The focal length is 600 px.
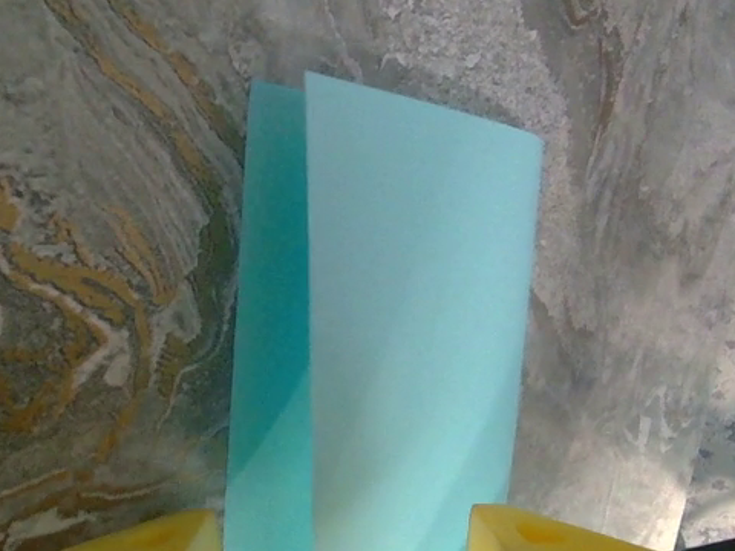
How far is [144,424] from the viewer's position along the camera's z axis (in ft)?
0.27

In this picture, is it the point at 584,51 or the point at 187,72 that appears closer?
the point at 187,72

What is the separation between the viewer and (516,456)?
0.653 ft

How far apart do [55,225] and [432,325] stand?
75mm

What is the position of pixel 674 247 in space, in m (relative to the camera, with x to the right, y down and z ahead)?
(0.155, -0.014, 0.313)

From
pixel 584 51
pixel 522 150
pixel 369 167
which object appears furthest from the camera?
pixel 584 51

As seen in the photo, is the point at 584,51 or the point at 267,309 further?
the point at 584,51

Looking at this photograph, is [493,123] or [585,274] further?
[585,274]

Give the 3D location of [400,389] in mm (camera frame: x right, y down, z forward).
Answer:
(6, 22, 115)

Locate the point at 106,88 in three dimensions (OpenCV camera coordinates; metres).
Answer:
(-0.032, -0.023, 0.072)

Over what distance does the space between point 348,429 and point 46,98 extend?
0.07 metres

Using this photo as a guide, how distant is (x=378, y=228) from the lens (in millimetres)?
106

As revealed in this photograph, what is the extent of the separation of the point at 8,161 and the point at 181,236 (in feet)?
0.08

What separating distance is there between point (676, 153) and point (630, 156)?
6.5 cm

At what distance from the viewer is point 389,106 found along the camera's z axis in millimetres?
107

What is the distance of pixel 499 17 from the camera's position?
14.1 cm

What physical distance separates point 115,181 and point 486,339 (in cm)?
9.4

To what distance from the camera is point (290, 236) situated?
0.09 m

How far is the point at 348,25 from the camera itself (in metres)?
0.10

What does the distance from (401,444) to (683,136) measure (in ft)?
0.78

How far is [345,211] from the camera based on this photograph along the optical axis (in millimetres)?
100

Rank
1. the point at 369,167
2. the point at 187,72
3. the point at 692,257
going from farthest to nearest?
the point at 692,257, the point at 369,167, the point at 187,72

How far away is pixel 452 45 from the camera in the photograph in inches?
5.03
